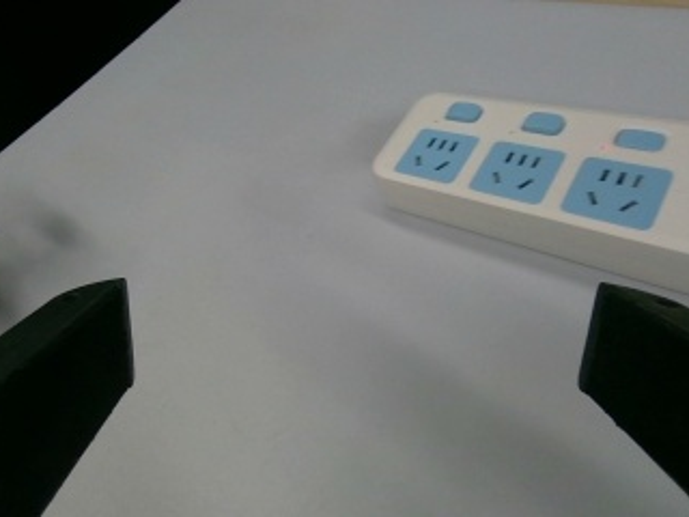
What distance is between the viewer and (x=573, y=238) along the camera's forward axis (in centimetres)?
21.0

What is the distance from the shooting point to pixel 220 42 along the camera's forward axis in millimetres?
462

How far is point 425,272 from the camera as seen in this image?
24.4cm

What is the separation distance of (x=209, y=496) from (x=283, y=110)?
10.71 inches

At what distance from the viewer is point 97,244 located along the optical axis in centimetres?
34.2

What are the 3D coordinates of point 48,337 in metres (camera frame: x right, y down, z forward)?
(-0.045, 0.012, 0.067)

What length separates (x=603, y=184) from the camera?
21.1 cm

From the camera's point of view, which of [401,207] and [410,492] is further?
[401,207]

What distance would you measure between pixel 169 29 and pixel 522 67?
40.3 cm

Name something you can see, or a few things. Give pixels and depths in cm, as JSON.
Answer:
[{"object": "power strip", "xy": [569, 188], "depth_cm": 21.4}]

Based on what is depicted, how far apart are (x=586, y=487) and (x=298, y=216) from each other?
0.199 metres

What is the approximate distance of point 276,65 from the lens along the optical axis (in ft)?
1.325

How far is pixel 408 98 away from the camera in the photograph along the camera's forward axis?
326mm

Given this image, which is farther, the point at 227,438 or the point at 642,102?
the point at 642,102

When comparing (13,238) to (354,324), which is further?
(13,238)

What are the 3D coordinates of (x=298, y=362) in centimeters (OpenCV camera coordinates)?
(-2.4, 5.3, 23.7)

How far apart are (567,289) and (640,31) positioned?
0.189 meters

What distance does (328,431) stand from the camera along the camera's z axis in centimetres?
21.2
